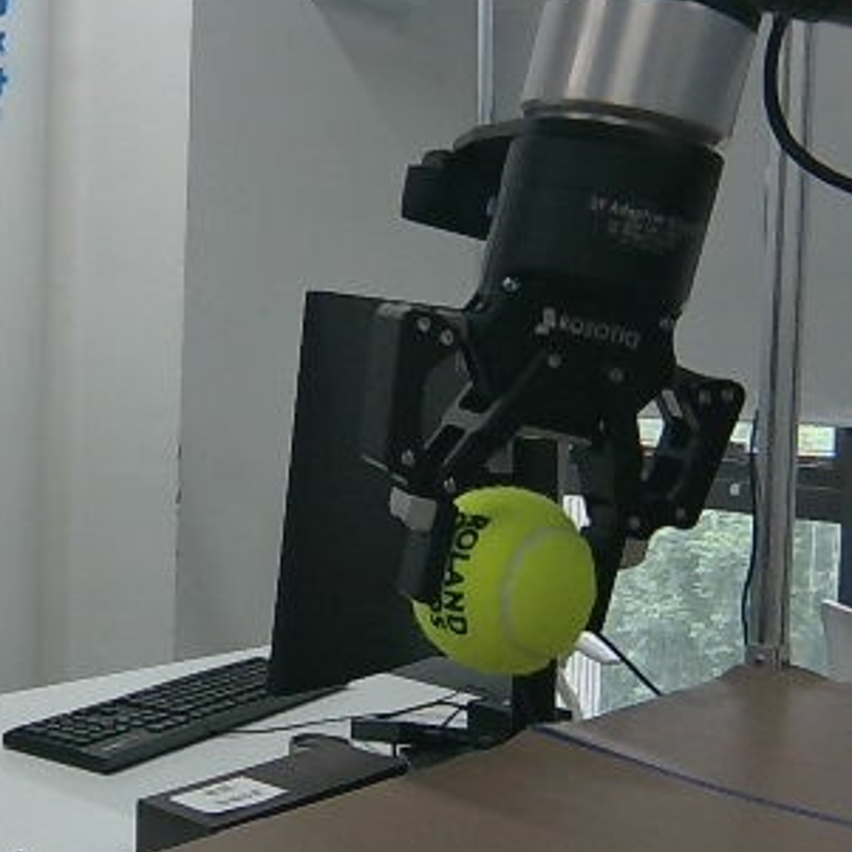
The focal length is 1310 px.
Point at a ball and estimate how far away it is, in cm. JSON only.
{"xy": [519, 584], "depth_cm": 44.6}
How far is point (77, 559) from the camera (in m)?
2.529
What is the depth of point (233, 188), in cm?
242.6
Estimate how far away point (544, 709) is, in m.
1.171
